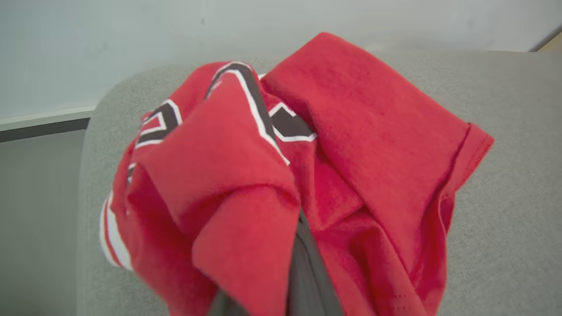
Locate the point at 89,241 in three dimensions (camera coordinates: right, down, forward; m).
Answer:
(-0.130, 0.045, 0.142)

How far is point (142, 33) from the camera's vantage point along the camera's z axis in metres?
0.362

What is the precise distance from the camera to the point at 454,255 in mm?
142

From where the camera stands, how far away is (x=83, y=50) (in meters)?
0.361

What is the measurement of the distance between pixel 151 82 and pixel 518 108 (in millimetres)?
374

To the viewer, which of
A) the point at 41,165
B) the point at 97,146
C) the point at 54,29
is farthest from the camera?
the point at 41,165

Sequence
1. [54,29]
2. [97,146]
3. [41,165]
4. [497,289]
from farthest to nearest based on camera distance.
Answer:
1. [41,165]
2. [54,29]
3. [97,146]
4. [497,289]

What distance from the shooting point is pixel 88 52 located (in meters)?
0.367

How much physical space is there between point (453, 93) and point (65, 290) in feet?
2.280

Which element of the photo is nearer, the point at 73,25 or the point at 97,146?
the point at 97,146

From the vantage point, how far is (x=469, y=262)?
0.141 m

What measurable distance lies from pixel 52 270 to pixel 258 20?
630mm

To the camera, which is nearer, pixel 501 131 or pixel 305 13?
pixel 501 131

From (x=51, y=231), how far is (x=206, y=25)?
0.525 metres

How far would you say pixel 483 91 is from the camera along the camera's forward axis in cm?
21.9

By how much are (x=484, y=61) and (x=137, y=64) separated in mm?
561

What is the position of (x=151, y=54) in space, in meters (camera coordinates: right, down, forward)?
(-0.245, -0.231, 0.400)

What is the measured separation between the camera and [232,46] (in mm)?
420

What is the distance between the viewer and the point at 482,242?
0.147m

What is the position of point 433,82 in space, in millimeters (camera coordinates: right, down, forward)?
(159, -97, 217)

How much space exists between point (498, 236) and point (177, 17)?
1.637 ft

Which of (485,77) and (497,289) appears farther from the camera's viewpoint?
(485,77)

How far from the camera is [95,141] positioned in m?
0.167
